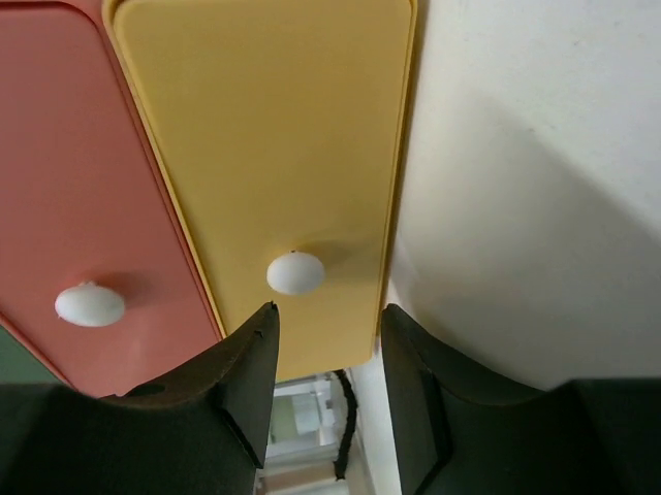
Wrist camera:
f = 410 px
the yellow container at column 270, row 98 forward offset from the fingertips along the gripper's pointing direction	1.6 centimetres
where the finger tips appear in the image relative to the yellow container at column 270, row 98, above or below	Below
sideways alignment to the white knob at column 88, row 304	Left by 8.5 centimetres
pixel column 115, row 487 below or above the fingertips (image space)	Below
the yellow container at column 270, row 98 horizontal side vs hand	Left
